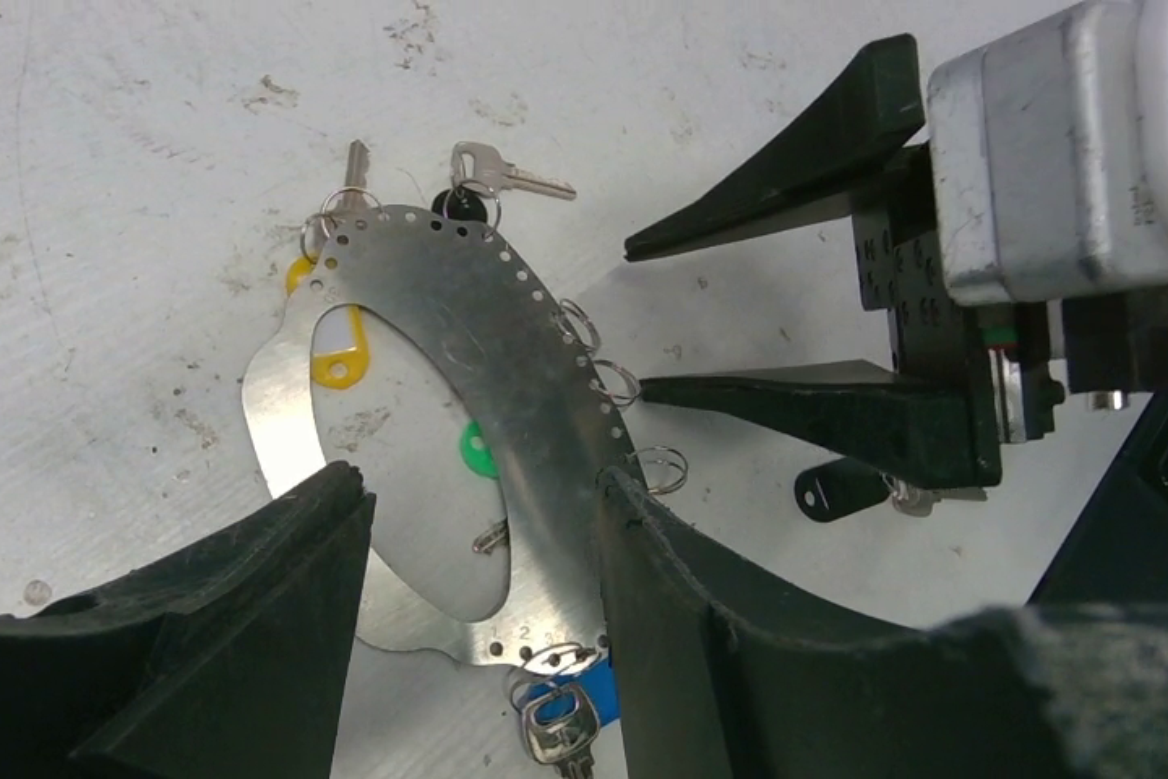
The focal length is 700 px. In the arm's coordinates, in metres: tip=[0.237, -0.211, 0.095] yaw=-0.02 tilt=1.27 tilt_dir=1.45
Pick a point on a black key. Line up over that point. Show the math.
Black key: at (468, 210)
Spot straight below the gripper: (402, 541)
Gap right in the picture ≈ 0.017 m
Gap up in the picture ≈ 0.126 m
Picture right, in the arm's axes = (cos(yaw), sin(yaw)) = (cos(-0.02), sin(-0.02)) = (1.000, -0.020)
Picture up, in the arm's axes = (-sin(yaw), cos(yaw)) = (0.020, 1.000)
Move = gap right × picture right + gap up × picture up = 0.017 × (1.000, -0.020) + 0.126 × (0.020, 1.000) = (0.020, 0.126) m
Target = tip + move = (0.237, -0.211) + (0.020, 0.126) = (0.257, -0.085) m
Length of the move = √(0.020² + 0.126²) = 0.128 m
Lined up before the move (within 0.02 m)? 0.128 ≥ 0.02, so no
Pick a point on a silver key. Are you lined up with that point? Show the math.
Silver key: at (492, 171)
Spot straight below the gripper: (402, 541)
Gap right in the picture ≈ 0.027 m
Gap up in the picture ≈ 0.148 m
Picture right, in the arm's axes = (cos(yaw), sin(yaw)) = (cos(-0.02), sin(-0.02)) = (1.000, -0.020)
Picture up, in the arm's axes = (-sin(yaw), cos(yaw)) = (0.020, 1.000)
Move = gap right × picture right + gap up × picture up = 0.027 × (1.000, -0.020) + 0.148 × (0.020, 1.000) = (0.030, 0.147) m
Target = tip + move = (0.237, -0.211) + (0.030, 0.147) = (0.267, -0.064) m
Length of the move = √(0.030² + 0.147²) = 0.150 m
Lined up (within 0.02 m)? 0.150 ≥ 0.02, so no
